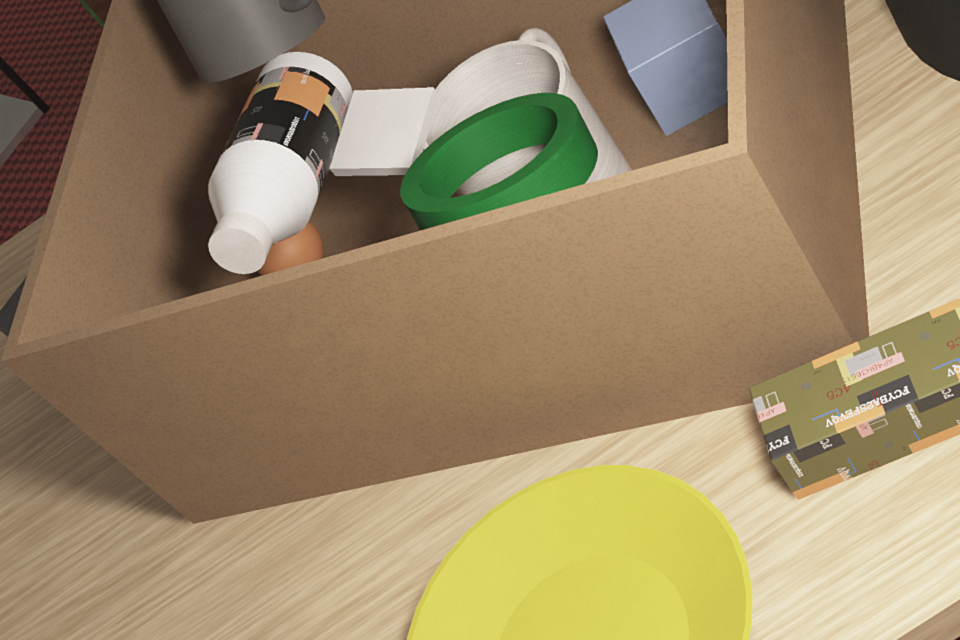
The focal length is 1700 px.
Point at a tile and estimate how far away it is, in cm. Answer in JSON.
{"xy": [384, 131], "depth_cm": 93.2}
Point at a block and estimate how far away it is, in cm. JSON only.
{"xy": [673, 57], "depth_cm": 93.9}
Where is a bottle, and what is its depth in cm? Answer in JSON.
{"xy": [276, 158], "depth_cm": 88.5}
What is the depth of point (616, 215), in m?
0.739
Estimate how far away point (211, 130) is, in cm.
108.1
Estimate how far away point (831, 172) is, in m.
0.840
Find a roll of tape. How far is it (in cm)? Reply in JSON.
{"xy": [494, 144], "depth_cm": 87.9}
